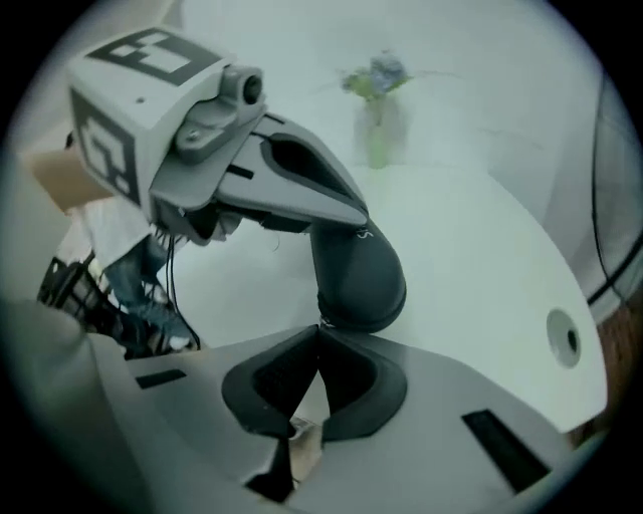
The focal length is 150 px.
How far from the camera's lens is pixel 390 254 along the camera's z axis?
0.103 meters

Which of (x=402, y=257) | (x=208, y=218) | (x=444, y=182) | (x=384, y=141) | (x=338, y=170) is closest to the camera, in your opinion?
(x=208, y=218)

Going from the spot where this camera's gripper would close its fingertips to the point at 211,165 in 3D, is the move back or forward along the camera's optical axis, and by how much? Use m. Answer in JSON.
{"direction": "back", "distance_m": 0.030}

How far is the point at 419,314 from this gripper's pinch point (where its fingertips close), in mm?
97

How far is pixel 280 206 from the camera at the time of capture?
96 millimetres

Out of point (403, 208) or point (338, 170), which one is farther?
point (403, 208)

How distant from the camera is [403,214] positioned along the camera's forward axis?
0.758ft

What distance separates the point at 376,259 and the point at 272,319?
12.2 cm

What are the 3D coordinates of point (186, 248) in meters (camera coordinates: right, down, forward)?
(-0.376, -0.011, 0.342)

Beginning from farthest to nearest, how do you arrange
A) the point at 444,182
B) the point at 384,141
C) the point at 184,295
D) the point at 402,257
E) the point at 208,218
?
the point at 384,141 > the point at 444,182 > the point at 184,295 > the point at 402,257 > the point at 208,218

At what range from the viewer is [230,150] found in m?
0.084

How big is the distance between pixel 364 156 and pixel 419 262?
461 mm

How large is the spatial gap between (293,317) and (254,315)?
49 mm

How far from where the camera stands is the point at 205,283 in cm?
21.8

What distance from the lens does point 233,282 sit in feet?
0.669

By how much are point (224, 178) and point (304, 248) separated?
154 millimetres

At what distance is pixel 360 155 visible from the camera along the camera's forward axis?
1.530 ft

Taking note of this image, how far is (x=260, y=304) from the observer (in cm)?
16.7

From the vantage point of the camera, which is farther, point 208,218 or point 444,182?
point 444,182

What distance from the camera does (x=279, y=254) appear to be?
0.226 meters

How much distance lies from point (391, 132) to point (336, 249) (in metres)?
0.501

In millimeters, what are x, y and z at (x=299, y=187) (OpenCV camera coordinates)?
(-15, -47, 103)

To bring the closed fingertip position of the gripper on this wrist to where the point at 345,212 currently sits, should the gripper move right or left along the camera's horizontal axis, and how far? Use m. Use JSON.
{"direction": "right", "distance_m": 0.026}

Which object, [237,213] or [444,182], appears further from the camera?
[444,182]

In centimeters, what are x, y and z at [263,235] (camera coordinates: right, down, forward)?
(-11.1, -3.3, 28.3)

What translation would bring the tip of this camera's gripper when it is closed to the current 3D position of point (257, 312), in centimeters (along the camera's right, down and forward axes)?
(-6.5, 1.6, 5.3)

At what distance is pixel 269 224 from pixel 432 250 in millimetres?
187
